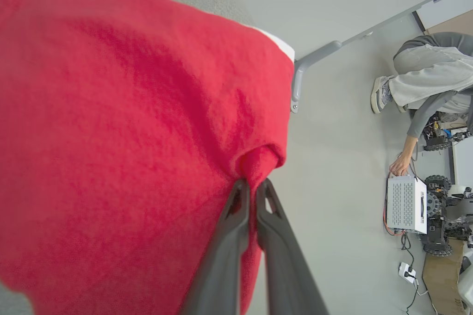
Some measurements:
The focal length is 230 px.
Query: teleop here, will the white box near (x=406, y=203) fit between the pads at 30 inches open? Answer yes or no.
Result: yes
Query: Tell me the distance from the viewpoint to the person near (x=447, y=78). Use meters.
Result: Around 1.242 meters.
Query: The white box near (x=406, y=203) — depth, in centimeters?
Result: The depth is 138.3 centimeters.
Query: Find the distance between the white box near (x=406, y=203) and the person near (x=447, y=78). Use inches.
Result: Roughly 29.7 inches in a straight line.
